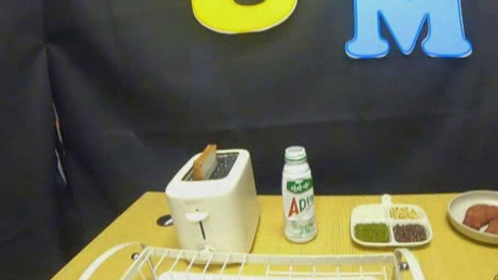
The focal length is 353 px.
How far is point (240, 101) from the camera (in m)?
0.86
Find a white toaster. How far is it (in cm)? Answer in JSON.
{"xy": [213, 203], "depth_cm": 52.0}
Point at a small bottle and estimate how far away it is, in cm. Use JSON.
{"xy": [299, 196], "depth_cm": 59.6}
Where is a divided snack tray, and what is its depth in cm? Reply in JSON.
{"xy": [390, 225], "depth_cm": 64.8}
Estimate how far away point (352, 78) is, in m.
0.85
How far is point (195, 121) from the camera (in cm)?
87.4
